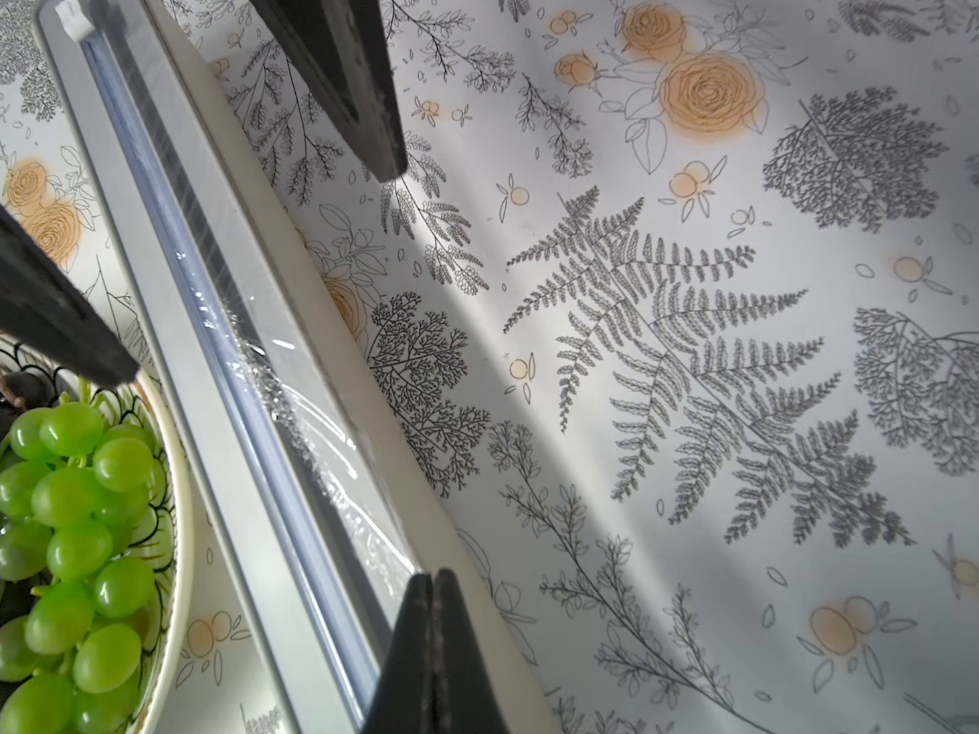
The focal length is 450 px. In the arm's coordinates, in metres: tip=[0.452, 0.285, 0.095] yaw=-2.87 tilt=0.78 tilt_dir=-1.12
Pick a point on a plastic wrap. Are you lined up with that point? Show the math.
Plastic wrap: pixel (333, 451)
Spot straight below the gripper: (460, 555)
Gap right in the image: about -0.032 m
Gap up in the image: about 0.031 m
Image right, in the arm's axes = (cos(yaw), sin(yaw)) = (cos(-2.87), sin(-2.87)) = (-0.963, -0.268)
Image up, in the arm's axes = (-sin(yaw), cos(yaw)) = (0.268, -0.963)
Move = gap right * image right + gap up * image up = -0.032 * (-0.963, -0.268) + 0.031 * (0.268, -0.963) = (0.039, -0.021) m
Goal = tip + move = (0.452, 0.285) + (0.039, -0.021) = (0.491, 0.264) m
Distance to move = sqrt(0.039^2 + (-0.021)^2) = 0.044 m
Lined up (within 0.02 m)? 0.044 >= 0.02, so no
